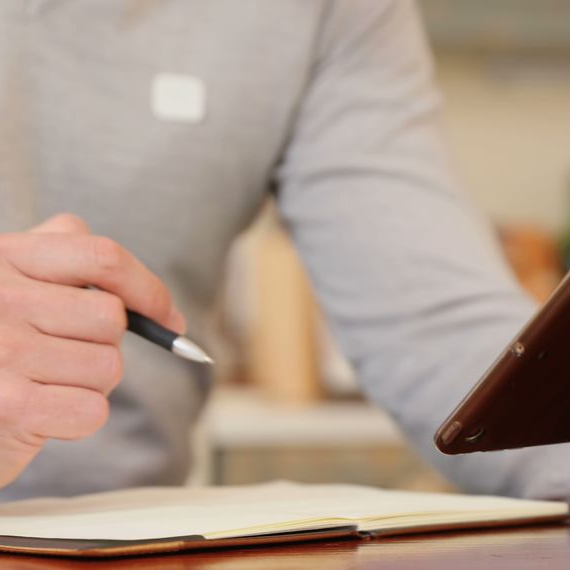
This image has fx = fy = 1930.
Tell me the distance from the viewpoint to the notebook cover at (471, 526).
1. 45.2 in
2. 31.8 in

2

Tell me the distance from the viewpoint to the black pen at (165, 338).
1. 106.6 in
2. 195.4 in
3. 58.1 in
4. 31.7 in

4

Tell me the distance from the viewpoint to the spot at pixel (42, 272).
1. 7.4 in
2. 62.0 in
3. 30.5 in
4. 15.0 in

3

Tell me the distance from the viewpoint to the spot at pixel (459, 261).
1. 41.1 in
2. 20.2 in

1

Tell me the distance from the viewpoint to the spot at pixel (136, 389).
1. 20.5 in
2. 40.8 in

2

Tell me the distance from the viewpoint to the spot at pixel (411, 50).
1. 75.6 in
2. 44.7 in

2

